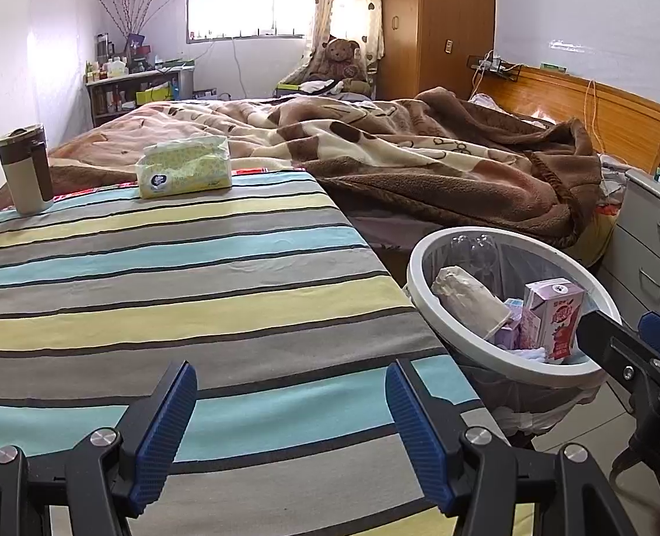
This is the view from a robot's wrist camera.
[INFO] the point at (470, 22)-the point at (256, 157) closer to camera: The point at (256, 157)
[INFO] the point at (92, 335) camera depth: 0.23 m
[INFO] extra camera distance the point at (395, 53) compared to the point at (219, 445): 1.97 m
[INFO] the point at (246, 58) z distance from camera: 2.38 m
